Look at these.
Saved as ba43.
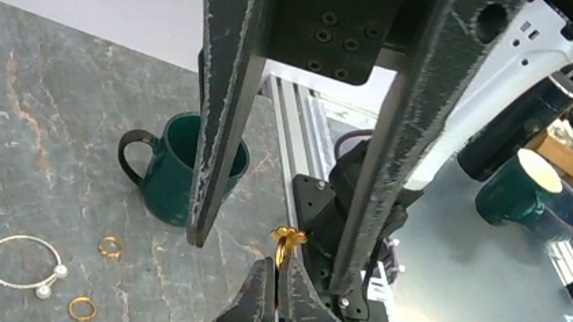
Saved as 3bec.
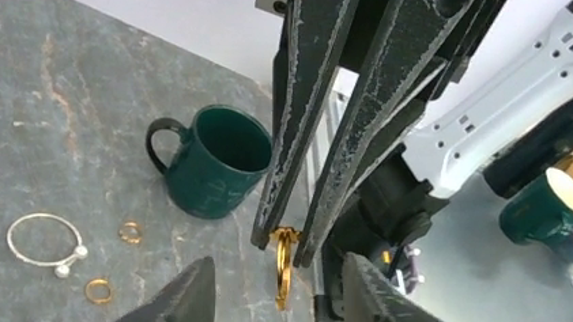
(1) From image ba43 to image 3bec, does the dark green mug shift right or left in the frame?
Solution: Left.
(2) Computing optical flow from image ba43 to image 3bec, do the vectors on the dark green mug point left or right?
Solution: Left.
